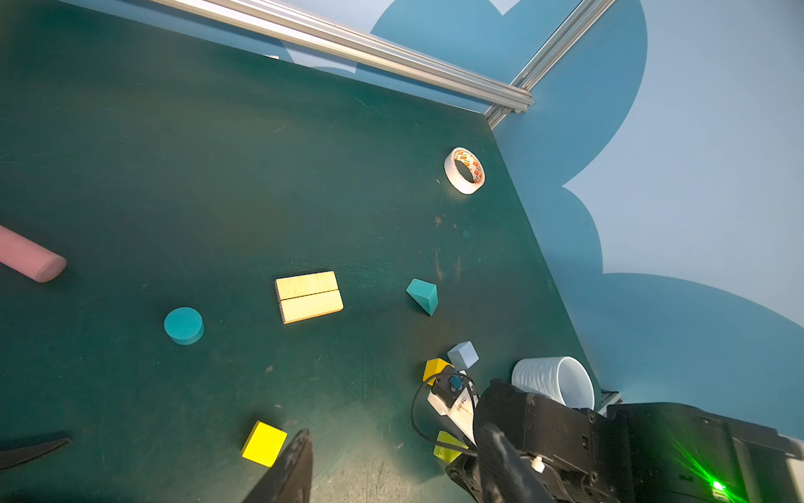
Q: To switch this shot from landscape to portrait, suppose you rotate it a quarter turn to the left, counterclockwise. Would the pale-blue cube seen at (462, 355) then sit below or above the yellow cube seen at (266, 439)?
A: above
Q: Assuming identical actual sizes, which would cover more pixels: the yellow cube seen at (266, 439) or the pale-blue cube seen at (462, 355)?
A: the yellow cube
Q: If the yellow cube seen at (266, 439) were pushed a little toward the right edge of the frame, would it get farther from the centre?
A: no
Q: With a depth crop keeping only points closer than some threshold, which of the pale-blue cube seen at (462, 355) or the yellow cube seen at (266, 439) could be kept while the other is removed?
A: the yellow cube
